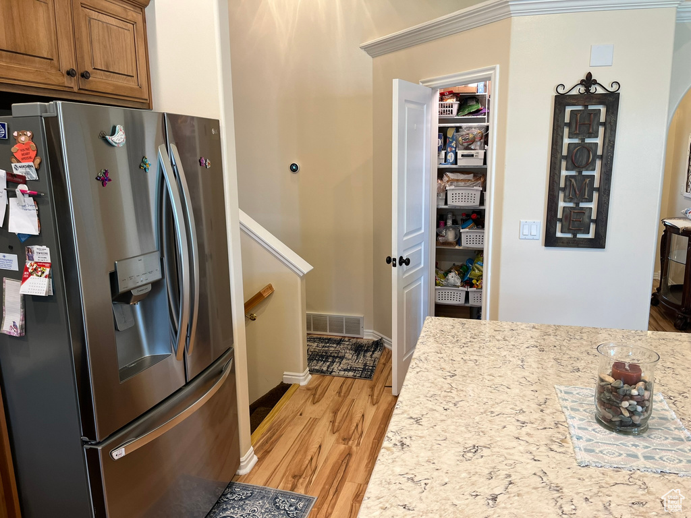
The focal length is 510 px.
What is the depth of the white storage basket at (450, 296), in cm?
443.4
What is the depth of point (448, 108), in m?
4.16
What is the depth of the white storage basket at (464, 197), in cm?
423.4
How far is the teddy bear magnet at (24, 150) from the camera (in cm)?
145.3
